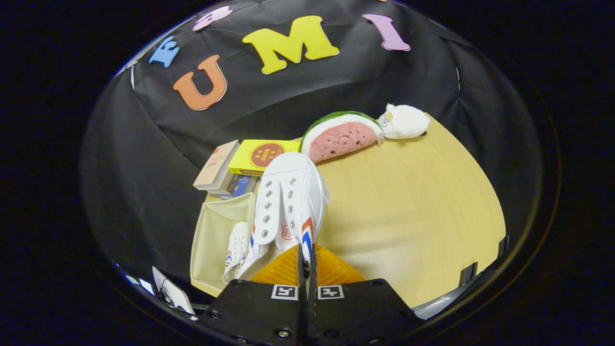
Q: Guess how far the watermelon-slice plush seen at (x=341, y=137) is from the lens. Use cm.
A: 47.5 cm
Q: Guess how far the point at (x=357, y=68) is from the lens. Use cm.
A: 50.7 cm
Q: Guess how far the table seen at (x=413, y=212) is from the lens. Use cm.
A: 33.1 cm
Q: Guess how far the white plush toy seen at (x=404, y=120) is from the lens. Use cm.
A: 42.8 cm
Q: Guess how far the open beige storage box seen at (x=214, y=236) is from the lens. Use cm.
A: 34.8 cm
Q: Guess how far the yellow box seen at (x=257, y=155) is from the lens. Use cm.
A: 55.3 cm
